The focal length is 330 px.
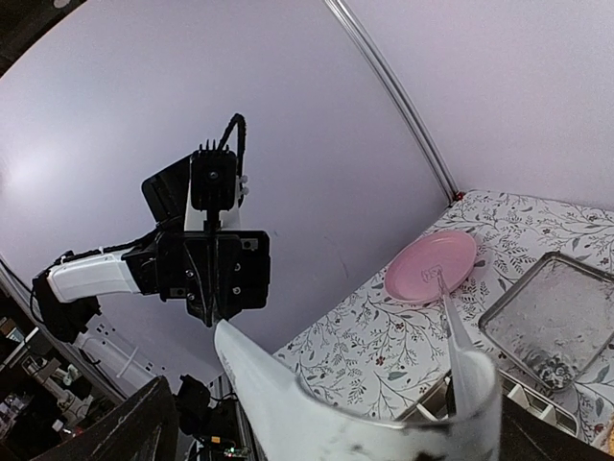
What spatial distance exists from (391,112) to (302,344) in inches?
23.01

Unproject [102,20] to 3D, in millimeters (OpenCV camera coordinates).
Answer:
(-461, -465, 527)

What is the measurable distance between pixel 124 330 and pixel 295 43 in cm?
78.1

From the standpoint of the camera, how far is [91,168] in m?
0.589

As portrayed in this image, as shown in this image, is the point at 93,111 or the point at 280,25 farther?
the point at 280,25

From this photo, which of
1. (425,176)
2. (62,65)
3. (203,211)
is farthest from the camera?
(425,176)

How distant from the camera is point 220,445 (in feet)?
1.588

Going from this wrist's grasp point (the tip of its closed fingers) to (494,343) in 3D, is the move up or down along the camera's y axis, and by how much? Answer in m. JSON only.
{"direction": "down", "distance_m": 0.107}

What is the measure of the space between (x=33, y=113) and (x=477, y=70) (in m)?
0.930

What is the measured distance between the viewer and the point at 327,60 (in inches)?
27.28

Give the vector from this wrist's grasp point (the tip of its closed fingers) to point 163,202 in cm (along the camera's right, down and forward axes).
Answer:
(-15.8, -8.1, 23.7)

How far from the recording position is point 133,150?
0.612 meters

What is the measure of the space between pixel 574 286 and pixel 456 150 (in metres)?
0.456

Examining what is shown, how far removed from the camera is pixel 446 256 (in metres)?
0.607

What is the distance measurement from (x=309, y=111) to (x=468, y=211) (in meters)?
0.431

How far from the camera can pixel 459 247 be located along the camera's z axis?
598 millimetres

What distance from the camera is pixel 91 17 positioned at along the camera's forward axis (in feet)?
1.696

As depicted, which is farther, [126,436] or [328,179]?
[328,179]

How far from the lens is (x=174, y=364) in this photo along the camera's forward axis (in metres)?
0.718

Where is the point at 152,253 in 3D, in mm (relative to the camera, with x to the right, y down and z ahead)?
(-176, 27, 340)

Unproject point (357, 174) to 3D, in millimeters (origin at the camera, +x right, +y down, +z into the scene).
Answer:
(116, -128, 758)

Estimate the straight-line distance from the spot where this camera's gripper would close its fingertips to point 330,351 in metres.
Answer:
0.544

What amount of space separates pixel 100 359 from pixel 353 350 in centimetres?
44.7

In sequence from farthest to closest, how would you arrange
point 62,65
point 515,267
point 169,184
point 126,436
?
point 62,65 → point 515,267 → point 169,184 → point 126,436

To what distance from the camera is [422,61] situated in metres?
0.609

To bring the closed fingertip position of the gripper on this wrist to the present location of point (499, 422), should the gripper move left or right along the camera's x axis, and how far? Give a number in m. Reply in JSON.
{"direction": "right", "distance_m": 0.048}

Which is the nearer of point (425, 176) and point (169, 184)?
point (169, 184)
